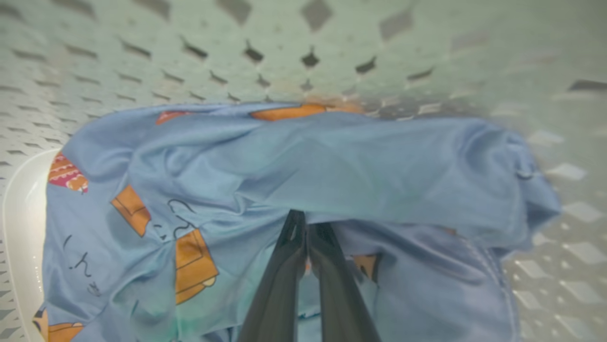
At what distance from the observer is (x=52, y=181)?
104 millimetres

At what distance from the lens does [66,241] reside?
0.338ft

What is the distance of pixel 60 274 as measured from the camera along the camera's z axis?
0.339 feet

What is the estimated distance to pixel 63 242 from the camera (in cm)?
10.3

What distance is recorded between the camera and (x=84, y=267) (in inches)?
4.02

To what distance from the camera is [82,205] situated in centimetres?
10.7

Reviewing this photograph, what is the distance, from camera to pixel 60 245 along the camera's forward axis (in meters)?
0.103

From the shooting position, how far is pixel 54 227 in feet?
0.342

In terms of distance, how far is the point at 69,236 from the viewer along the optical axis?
0.104 meters
